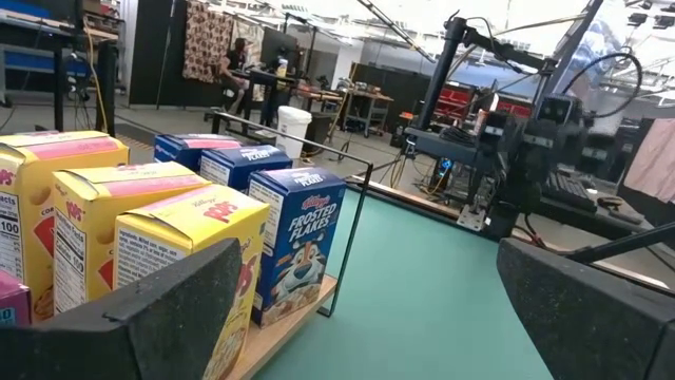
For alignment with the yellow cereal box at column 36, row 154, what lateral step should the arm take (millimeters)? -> 182 millimeters left
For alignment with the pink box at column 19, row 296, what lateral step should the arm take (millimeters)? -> 106 millimeters left
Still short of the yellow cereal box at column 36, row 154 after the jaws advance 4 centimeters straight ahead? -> Yep
